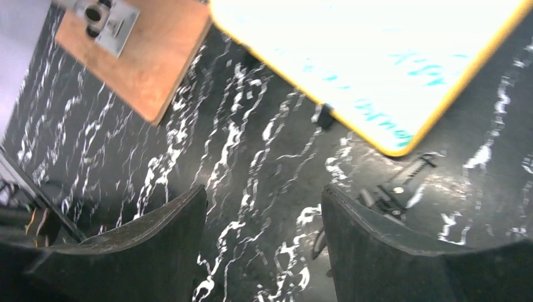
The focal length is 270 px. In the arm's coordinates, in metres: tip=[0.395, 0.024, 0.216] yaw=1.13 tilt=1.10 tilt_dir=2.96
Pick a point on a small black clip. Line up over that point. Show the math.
Small black clip: at (323, 117)
Spot straight below the gripper: (338, 194)
Error right in the picture ≈ -0.015 m
Error up in the picture ≈ 0.097 m
Picture right, in the arm's axes = (cos(yaw), sin(yaw)) = (cos(1.13), sin(1.13)) = (0.427, 0.904)
Picture up, in the arm's axes = (-sin(yaw), cos(yaw)) = (-0.904, 0.427)
Move = error right * picture right + error up * picture up = -0.015 * (0.427, 0.904) + 0.097 * (-0.904, 0.427) = (-0.094, 0.028) m
Target = tip + move = (0.395, 0.024) + (-0.094, 0.028) = (0.301, 0.052) m
Length of the move = sqrt((-0.094)^2 + 0.028^2) = 0.098 m
Already lined up (within 0.02 m)? 0.098 >= 0.02, so no
